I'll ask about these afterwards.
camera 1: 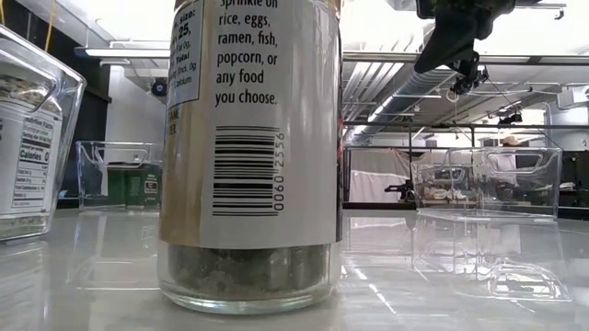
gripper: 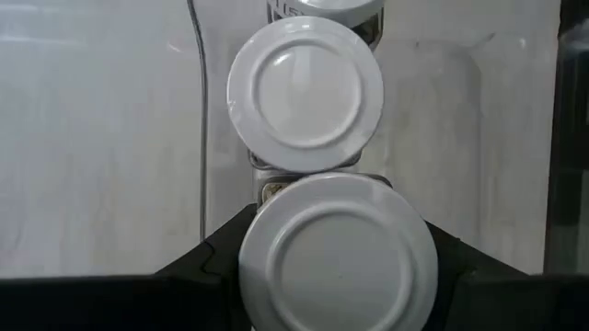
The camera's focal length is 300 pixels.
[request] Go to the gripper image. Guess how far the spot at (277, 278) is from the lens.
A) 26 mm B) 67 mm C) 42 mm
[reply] B
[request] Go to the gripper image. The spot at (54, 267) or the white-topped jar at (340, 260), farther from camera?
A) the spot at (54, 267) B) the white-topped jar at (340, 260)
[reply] A
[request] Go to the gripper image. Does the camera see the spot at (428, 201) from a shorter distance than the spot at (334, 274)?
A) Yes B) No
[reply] B
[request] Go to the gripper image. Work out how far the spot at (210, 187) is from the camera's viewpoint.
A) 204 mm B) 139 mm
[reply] A
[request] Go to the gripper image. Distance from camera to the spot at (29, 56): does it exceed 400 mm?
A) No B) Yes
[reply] A
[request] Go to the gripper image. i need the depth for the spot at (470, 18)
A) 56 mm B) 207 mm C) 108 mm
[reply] B
